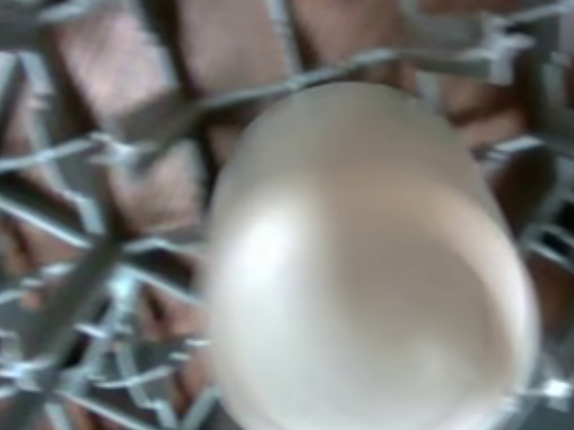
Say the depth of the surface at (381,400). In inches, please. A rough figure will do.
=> 5
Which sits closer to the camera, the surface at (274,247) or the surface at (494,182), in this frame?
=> surface at (274,247)
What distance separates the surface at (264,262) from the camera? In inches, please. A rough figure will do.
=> 5
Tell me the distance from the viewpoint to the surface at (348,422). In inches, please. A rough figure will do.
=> 5
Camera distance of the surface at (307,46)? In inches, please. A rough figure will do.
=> 8
